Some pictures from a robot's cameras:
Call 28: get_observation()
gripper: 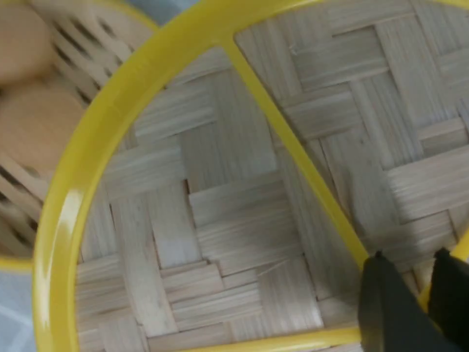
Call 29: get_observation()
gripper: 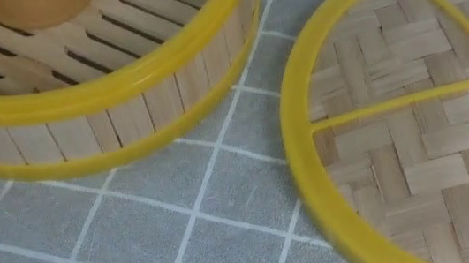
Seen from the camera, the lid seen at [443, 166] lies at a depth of 37.6 cm.
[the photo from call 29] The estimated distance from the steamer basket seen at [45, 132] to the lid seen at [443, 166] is 18.7 cm.
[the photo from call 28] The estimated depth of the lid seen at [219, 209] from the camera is 19.6 cm.
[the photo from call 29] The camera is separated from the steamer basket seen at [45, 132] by 37.6 cm.
